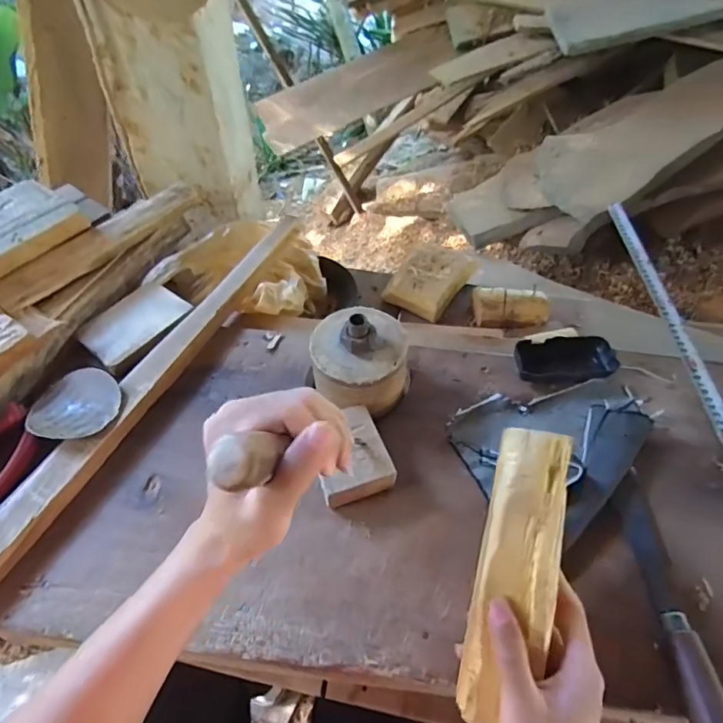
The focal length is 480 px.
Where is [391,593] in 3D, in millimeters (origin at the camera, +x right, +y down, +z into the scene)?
(27, 203, 418)

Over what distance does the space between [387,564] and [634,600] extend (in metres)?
0.211

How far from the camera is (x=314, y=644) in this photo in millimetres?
396

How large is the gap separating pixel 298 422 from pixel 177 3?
55.0 centimetres

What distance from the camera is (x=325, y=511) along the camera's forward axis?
1.509 feet

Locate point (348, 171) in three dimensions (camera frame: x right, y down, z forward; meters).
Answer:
(-0.066, -0.934, 2.343)

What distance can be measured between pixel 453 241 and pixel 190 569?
1844 millimetres

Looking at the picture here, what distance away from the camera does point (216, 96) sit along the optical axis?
0.633 meters

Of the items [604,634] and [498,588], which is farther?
[604,634]

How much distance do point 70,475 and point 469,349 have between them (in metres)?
0.449

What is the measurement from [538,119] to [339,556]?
6.975ft

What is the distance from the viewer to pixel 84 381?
526mm

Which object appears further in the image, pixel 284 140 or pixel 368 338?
pixel 284 140

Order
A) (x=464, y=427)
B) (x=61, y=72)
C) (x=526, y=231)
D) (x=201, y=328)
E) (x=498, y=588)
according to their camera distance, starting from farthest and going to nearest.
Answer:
1. (x=526, y=231)
2. (x=61, y=72)
3. (x=201, y=328)
4. (x=464, y=427)
5. (x=498, y=588)

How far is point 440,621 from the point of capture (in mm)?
402

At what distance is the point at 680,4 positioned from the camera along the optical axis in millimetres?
1818

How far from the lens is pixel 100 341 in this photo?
56.9 cm

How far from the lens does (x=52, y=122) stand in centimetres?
75.3

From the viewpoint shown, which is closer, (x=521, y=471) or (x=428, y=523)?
(x=521, y=471)

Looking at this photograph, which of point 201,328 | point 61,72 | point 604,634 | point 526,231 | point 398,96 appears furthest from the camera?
point 398,96

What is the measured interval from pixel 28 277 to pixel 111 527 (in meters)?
0.324

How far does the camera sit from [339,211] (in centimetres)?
237.8

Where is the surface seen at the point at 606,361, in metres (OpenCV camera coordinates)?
(0.278, 0.000, 0.541)
